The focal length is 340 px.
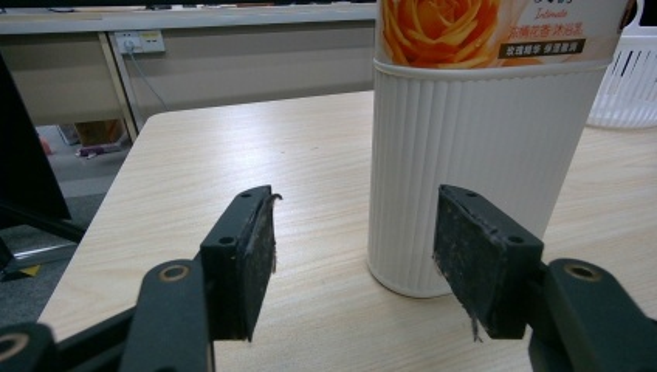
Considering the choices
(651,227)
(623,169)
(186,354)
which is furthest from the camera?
(623,169)

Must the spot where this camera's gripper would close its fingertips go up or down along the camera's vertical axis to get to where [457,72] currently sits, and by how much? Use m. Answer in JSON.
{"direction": "up", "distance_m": 0.049}

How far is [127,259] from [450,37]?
0.701 feet

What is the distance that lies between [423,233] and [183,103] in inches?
61.60

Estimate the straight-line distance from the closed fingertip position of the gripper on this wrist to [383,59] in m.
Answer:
0.065

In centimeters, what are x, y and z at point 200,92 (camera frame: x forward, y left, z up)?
(150.2, 57.3, 42.1)

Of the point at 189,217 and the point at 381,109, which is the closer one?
the point at 381,109

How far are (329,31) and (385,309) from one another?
61.67 inches

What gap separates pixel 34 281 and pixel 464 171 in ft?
4.537

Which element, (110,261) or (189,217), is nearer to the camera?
(110,261)

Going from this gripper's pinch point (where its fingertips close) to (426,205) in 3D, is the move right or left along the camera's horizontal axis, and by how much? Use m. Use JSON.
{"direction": "right", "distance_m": 0.035}

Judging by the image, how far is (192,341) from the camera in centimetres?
5.0

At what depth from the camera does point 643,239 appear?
0.723 feet

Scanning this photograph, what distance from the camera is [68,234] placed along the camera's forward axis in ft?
3.561

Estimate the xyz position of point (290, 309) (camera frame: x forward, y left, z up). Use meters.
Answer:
(0.174, 0.020, -0.064)

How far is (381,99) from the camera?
0.146 m

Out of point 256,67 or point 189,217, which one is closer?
point 189,217

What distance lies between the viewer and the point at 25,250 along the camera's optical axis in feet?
3.643

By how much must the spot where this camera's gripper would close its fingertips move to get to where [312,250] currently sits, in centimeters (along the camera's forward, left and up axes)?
(10.0, 2.0, -3.3)

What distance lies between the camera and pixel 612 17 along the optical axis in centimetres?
12.1

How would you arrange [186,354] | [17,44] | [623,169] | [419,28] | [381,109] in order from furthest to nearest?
[17,44] → [623,169] → [381,109] → [419,28] → [186,354]

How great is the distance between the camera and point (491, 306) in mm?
76

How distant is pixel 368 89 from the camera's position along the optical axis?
171.8 cm

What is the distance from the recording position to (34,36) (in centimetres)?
125.0

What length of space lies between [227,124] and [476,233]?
38.7 cm

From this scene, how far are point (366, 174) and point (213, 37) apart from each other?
1.375m

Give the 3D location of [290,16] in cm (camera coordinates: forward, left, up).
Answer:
(144.2, 16.3, 73.2)
